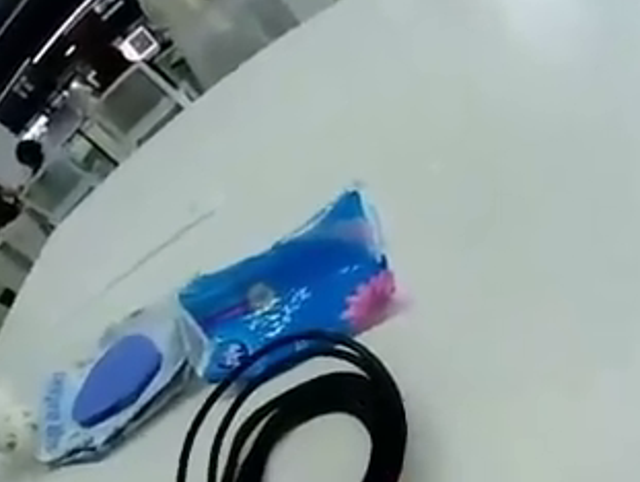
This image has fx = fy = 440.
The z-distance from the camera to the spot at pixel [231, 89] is 80.8 cm.
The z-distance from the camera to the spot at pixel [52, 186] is 268.0 cm.
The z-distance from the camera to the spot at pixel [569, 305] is 16.9 cm.
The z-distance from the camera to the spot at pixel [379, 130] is 36.1 cm.
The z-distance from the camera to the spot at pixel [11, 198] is 300.6 cm.
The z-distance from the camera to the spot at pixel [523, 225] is 21.2 cm.
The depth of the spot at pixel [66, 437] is 30.4 cm.
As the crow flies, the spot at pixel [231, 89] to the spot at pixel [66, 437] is 69.2 cm.
